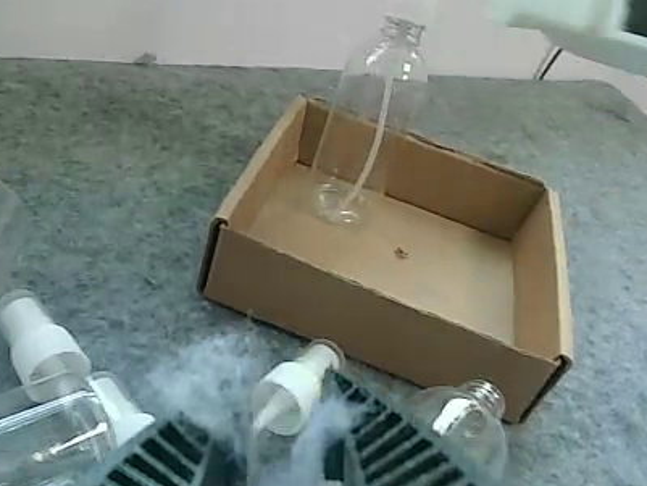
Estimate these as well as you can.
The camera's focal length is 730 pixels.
Looking through the camera, the cardboard box at (383, 323) is about 301 millimetres away.
Out of pixel (358, 422) and pixel (358, 133), the one further from the camera is pixel (358, 133).
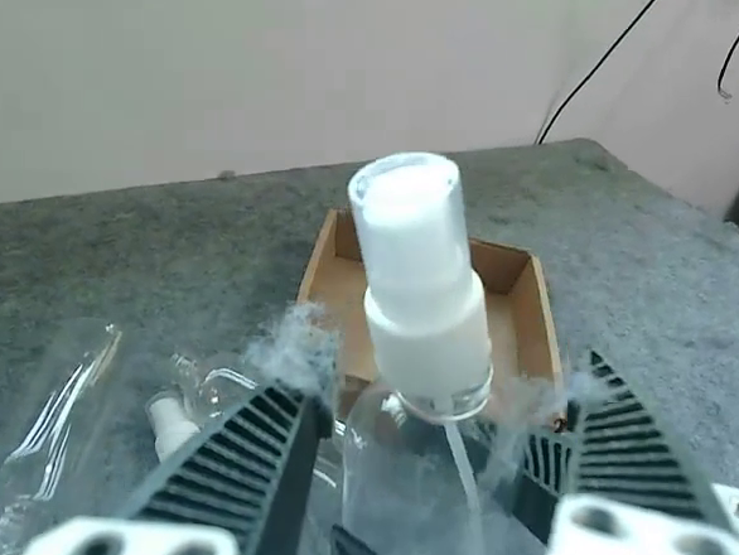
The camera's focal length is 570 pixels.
Looking through the camera, pixel (637, 512) is about 77 millimetres away.
Out of pixel (357, 300) and pixel (298, 503), the one further from the camera is pixel (357, 300).
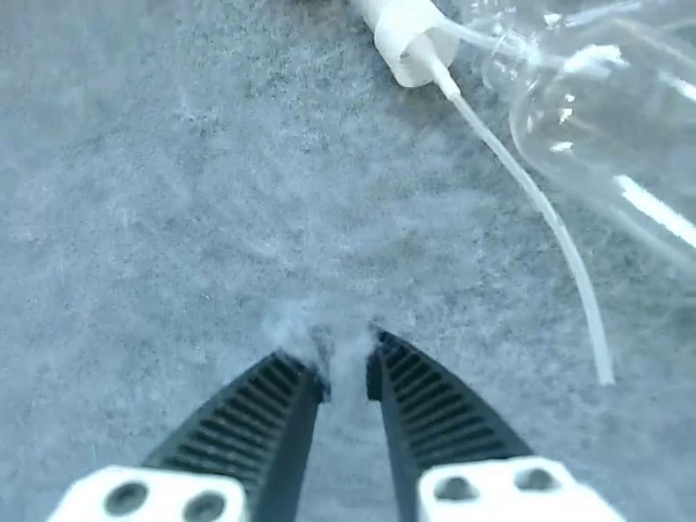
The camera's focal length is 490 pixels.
Looking through the camera, pixel (273, 436) is about 96 millimetres away.
Out of the bottle at (610, 120) and pixel (184, 96), the one further from the camera is pixel (184, 96).
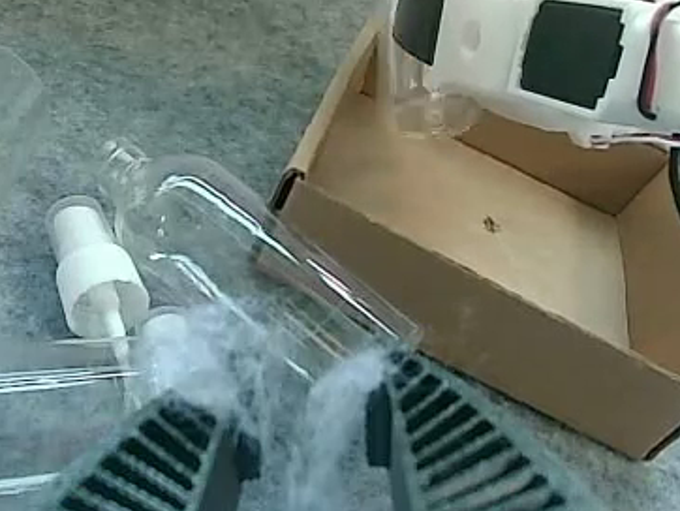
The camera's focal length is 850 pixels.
Looking through the camera, pixel (83, 164) is about 291 millimetres away.
Out of the box at (500, 339) and pixel (149, 491), the one further from the camera is the box at (500, 339).
